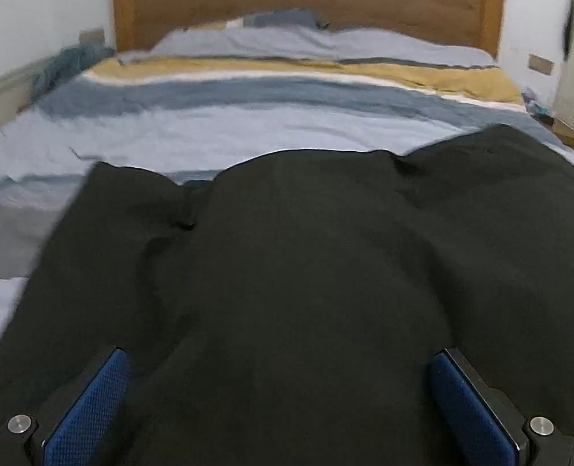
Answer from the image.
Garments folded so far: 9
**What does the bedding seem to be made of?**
Woven fabric

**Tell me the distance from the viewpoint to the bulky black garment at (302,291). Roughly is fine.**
13 cm

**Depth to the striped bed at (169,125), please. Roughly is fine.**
67 cm

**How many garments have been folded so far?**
9 garments

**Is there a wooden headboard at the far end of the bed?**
Yes, there is.

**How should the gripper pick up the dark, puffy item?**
Pinch a fold and lift gently.

